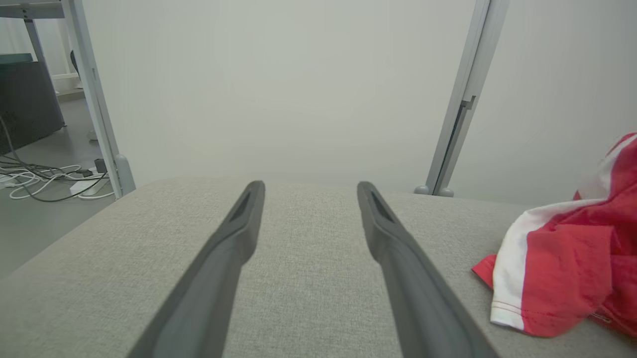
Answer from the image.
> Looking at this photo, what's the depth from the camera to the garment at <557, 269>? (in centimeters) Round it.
21
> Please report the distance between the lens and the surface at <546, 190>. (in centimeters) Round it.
68
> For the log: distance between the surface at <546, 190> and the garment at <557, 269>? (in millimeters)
653
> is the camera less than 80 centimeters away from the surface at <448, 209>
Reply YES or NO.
YES.
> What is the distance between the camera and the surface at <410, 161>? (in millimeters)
689
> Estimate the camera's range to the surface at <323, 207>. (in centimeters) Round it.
36
